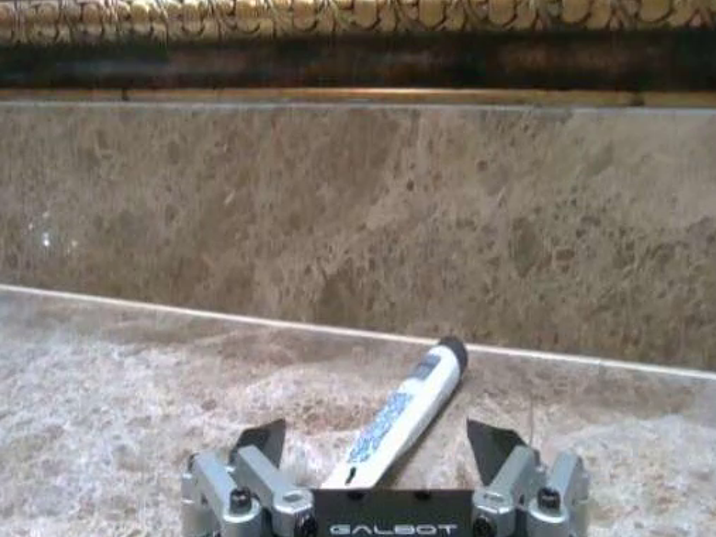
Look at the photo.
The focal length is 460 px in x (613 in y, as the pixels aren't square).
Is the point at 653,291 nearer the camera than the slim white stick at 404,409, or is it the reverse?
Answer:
The slim white stick at 404,409, it seems.
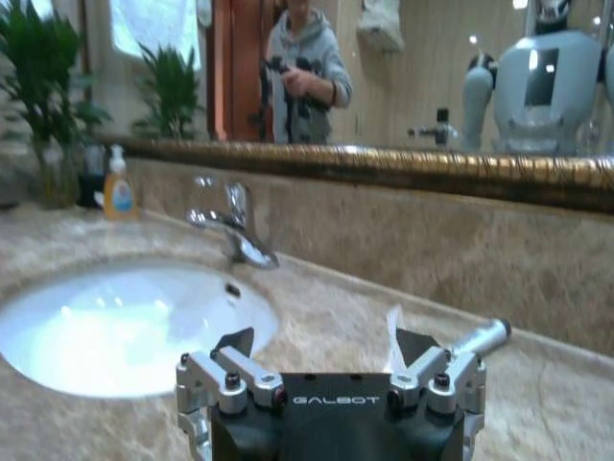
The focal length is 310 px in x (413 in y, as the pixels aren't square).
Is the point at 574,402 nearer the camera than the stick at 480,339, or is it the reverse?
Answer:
The point at 574,402, it seems.
